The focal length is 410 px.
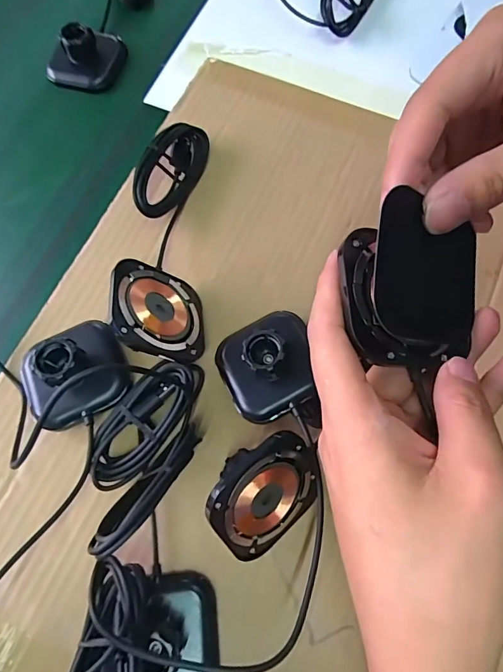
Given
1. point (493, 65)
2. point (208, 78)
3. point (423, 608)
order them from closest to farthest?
point (423, 608) < point (493, 65) < point (208, 78)

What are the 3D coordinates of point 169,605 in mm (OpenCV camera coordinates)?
(-44, 145, 225)

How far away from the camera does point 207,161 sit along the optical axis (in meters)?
0.298

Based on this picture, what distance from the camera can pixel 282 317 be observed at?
0.256 m

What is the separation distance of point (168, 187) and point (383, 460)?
241 millimetres

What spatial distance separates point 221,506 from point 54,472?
114 millimetres

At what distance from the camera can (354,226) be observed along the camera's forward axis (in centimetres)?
28.5

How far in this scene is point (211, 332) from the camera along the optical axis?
0.874 ft

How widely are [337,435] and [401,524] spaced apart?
0.108ft

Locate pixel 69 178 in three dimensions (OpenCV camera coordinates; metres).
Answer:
(-0.150, -0.130, 0.340)

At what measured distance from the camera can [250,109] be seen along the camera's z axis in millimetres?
319

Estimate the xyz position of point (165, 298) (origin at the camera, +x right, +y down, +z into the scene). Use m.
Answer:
(-0.052, -0.023, 0.250)

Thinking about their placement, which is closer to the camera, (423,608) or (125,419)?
(423,608)

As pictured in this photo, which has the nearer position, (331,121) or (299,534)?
(299,534)

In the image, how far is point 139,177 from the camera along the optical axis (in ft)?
0.891

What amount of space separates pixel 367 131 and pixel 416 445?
25.2 cm

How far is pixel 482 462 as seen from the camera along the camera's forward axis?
0.128 metres

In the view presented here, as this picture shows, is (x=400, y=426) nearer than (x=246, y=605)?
Yes

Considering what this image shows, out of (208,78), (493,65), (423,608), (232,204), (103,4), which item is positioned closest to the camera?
(423,608)

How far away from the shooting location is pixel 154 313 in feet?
0.784

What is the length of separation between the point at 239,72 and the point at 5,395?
295 mm

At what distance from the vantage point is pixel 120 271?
0.775 ft

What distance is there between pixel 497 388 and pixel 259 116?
10.17 inches
